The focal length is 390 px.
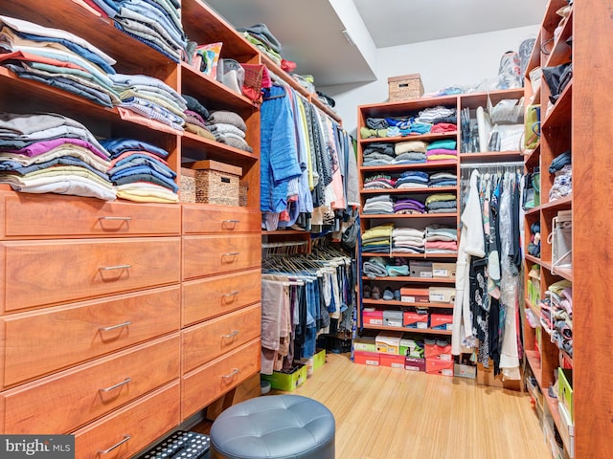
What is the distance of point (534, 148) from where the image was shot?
7.95 ft

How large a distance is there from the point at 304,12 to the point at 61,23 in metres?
1.59

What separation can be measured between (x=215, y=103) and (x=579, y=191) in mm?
1845

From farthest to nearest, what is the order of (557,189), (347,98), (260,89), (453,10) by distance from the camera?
(347,98) > (453,10) > (260,89) > (557,189)

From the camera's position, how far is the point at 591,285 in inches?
53.2

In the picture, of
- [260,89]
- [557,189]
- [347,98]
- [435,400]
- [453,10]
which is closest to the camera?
[557,189]

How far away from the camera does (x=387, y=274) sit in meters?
3.45

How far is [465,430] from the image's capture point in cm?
228

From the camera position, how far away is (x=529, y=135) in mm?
2463

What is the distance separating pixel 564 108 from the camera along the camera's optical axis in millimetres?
1768

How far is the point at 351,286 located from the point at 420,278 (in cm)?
60

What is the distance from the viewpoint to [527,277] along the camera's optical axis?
2.67 m

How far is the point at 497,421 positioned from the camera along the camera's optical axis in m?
2.39

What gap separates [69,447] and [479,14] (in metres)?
3.82

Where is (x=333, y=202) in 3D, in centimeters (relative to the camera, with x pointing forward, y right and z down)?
(279, 19, -19)

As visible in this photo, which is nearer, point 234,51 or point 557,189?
point 557,189

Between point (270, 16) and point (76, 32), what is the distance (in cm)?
146

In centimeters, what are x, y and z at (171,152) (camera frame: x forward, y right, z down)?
(167, -57, -33)

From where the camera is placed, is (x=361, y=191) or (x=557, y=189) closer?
(x=557, y=189)

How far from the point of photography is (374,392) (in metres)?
2.81

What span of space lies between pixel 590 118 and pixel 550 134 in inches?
33.5

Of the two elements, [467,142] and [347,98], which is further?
[347,98]

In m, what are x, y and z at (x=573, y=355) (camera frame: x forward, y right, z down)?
(1.39, 0.94, 0.44)
